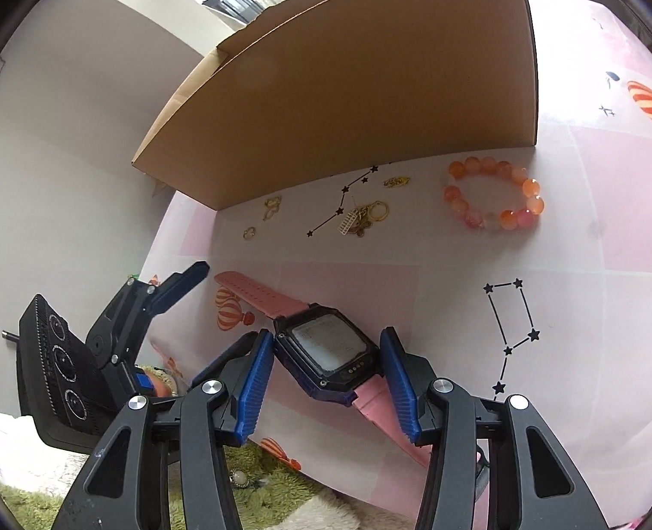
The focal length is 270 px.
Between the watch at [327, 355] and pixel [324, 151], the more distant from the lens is pixel [324, 151].
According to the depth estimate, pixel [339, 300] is 22 centimeters from the camera.
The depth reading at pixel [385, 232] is 21 centimeters.
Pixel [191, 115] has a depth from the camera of 18 centimeters.
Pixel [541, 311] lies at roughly 13 centimeters from the camera.
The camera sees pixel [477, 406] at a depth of 7 centimeters.
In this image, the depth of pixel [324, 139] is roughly 21 centimeters.
